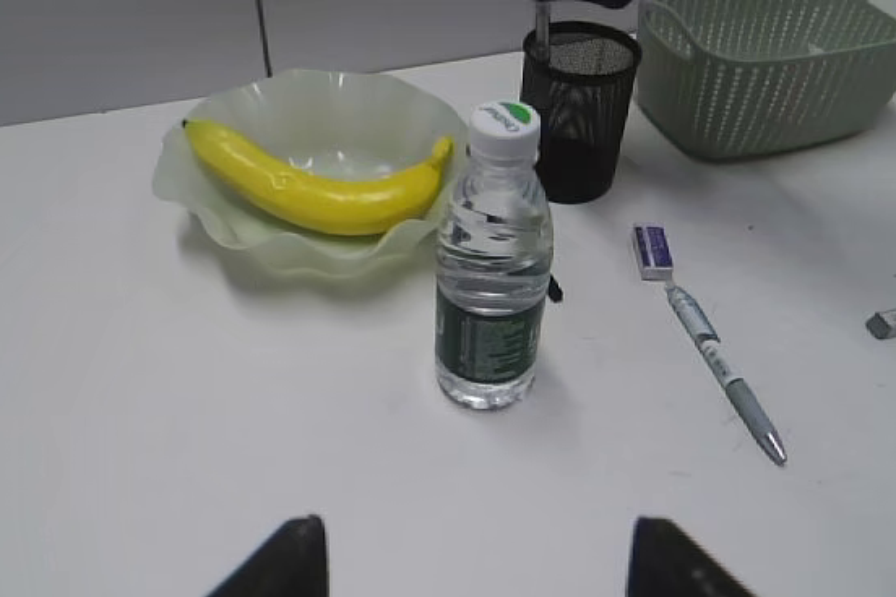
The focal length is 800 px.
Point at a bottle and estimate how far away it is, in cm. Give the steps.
Location: (495, 231)
Opposite edges: (437, 254), (550, 256)
Size in pixels = √((550 - 437)² + (256 - 254)²) = 113 px
Physical size ≈ 5.4 cm
Distance = focal length · physical size / size in pixels = 800 · 5.4 / 113 = 38.2 cm
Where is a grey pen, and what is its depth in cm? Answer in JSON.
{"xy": [697, 325], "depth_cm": 49.6}
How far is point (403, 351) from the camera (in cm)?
48.1
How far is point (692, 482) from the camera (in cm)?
42.3
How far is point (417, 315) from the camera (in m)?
0.503
